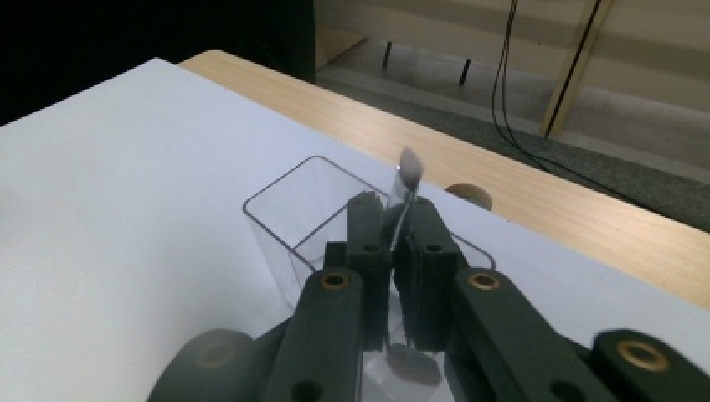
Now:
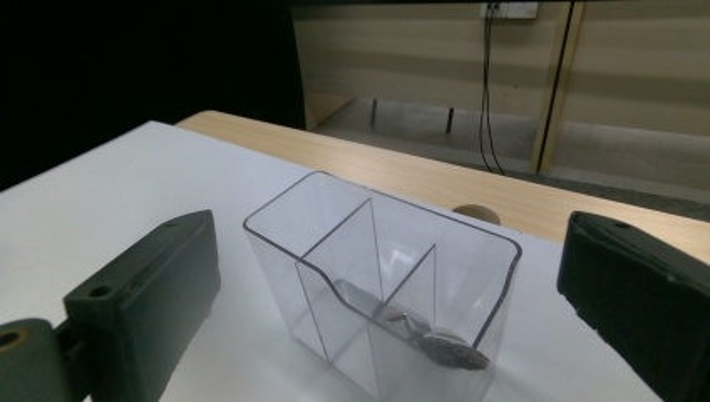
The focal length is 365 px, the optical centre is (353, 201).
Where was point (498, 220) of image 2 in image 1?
[490, 204]
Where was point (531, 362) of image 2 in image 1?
hidden
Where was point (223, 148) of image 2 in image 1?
[228, 97]
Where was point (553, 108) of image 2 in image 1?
[574, 70]
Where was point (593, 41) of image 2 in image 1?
[631, 0]
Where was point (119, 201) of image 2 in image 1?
[124, 146]
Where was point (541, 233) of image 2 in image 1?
[529, 222]
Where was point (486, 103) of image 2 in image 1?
[505, 57]
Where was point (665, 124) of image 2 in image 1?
[687, 100]
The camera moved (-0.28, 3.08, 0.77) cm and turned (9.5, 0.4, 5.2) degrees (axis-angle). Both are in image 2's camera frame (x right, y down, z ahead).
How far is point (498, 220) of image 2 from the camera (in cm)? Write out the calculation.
Same point in image 1: (490, 204)
Lens distortion: small
With the camera's turn undone = (490, 204) rotated by (-9.5, -0.4, -5.2) degrees = (491, 252)
Disparity in y = 252 - 220 = 32 px
Pixels from centre = 252 - 201 = 51 px
Depth = (focal length * move down - pixels from centre * move ahead) / disparity = (365 * 3.08 - 51 * 0.77) / 32 = (1124.2 - 39.27) / 32 = 1084.93 / 32 = 33.9 cm
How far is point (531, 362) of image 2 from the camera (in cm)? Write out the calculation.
Same point in image 1: hidden, so can't triangulate
Estimated depth ~ 21.5 cm
